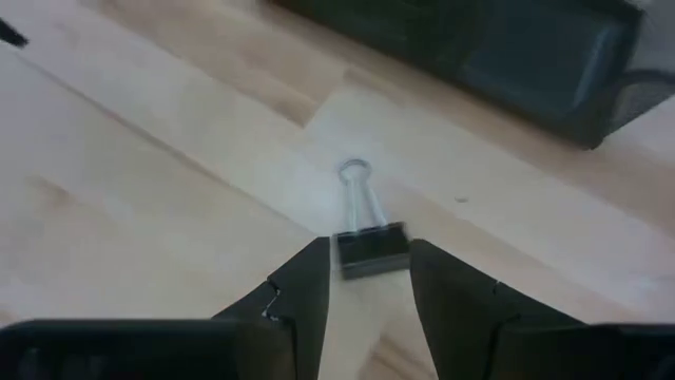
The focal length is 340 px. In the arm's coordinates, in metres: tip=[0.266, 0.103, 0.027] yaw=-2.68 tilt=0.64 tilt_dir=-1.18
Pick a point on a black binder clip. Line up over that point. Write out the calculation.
Black binder clip: pixel (370, 250)
Where the gripper would land: (358, 260)
Offset right in the image ≈ 0.005 m
Offset up in the image ≈ 0.005 m
Image right, in the arm's axes = (cos(yaw), sin(yaw)) = (cos(-2.68), sin(-2.68)) = (-0.895, -0.445)
Image up, in the arm's axes = (-sin(yaw), cos(yaw)) = (0.445, -0.895)
Move = offset right * image right + offset up * image up = 0.005 * (-0.895, -0.445) + 0.005 * (0.445, -0.895) = (-0.002, -0.007) m
New position = tip + move = (0.266, 0.103) + (-0.002, -0.007) = (0.264, 0.096) m
Length of the move = sqrt((-0.002)^2 + (-0.007)^2) = 0.007 m
Lined up before moving (within 0.02 m)? 0.007 < 0.02, so yes
